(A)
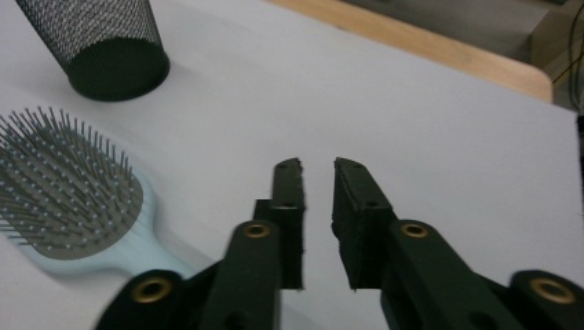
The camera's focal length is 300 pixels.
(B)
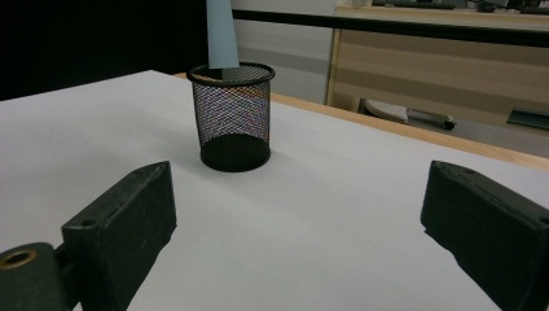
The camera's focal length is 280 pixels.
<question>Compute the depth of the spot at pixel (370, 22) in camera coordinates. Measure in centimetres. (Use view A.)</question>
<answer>37.8</answer>
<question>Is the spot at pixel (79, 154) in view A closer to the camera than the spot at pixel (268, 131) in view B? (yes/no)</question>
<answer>yes</answer>
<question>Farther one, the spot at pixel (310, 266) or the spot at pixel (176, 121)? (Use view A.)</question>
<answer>spot at pixel (176, 121)</answer>
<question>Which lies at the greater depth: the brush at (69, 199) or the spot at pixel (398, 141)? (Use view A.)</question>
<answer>spot at pixel (398, 141)</answer>
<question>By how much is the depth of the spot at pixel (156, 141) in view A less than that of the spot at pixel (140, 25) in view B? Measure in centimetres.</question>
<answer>91.5</answer>
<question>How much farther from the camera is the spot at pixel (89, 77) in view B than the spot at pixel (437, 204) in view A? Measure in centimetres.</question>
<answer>80.4</answer>
